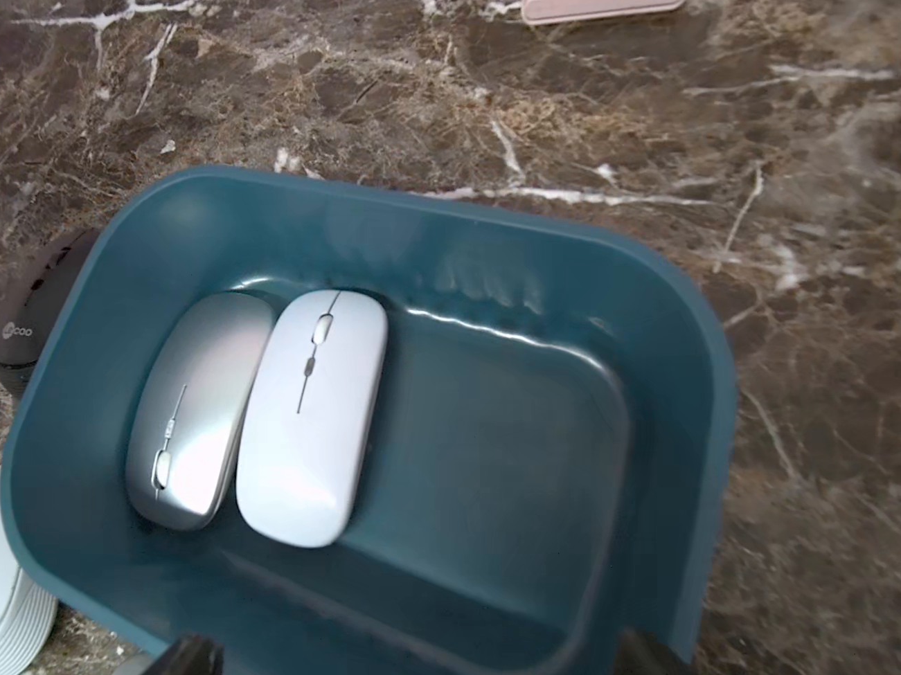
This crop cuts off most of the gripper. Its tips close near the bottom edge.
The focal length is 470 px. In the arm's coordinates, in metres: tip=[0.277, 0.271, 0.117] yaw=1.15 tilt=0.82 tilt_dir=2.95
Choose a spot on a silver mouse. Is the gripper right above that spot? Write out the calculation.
Silver mouse: pixel (197, 408)
Where the gripper would land: (472, 611)
Gap right in the picture ≈ -0.121 m
Gap up in the picture ≈ 0.079 m
Picture right, in the arm's axes = (cos(yaw), sin(yaw)) = (cos(1.15), sin(1.15)) = (0.408, 0.913)
Picture up, in the arm's axes = (-sin(yaw), cos(yaw)) = (-0.913, 0.408)
Move = gap right × picture right + gap up × picture up = -0.121 × (0.408, 0.913) + 0.079 × (-0.913, 0.408) = (-0.121, -0.078) m
Target = tip + move = (0.277, 0.271) + (-0.121, -0.078) = (0.156, 0.193) m
Distance to move = √((-0.121)² + (-0.078)²) = 0.144 m
Lined up (within 0.02 m)? 0.144 ≥ 0.02, so no
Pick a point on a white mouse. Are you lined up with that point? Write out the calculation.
White mouse: pixel (314, 415)
Where the gripper would land: (472, 611)
Gap right in the picture ≈ -0.063 m
Gap up in the picture ≈ 0.074 m
Picture right, in the arm's axes = (cos(yaw), sin(yaw)) = (cos(1.15), sin(1.15)) = (0.408, 0.913)
Picture up, in the arm's axes = (-sin(yaw), cos(yaw)) = (-0.913, 0.408)
Move = gap right × picture right + gap up × picture up = -0.063 × (0.408, 0.913) + 0.074 × (-0.913, 0.408) = (-0.093, -0.027) m
Target = tip + move = (0.277, 0.271) + (-0.093, -0.027) = (0.184, 0.244) m
Distance to move = √((-0.093)² + (-0.027)²) = 0.097 m
Lined up (within 0.02 m)? 0.097 ≥ 0.02, so no
